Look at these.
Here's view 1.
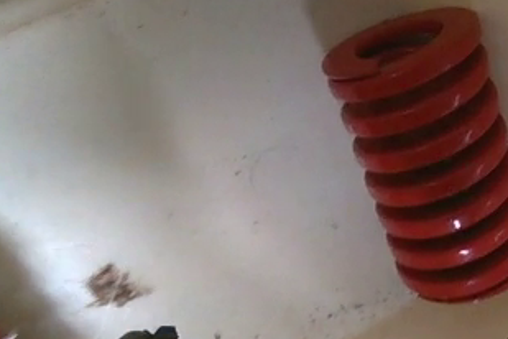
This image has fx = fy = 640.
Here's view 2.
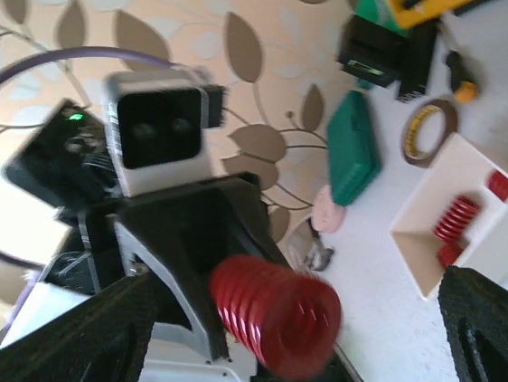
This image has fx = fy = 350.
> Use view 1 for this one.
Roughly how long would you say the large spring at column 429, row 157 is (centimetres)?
5.7 centimetres.
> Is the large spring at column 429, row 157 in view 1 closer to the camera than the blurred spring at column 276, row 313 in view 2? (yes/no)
No.
